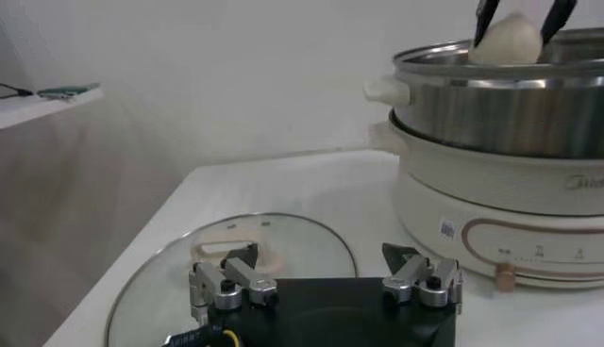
> Tell me which of the point at (38, 126) and the point at (270, 295) sits nearer to the lens.
the point at (270, 295)
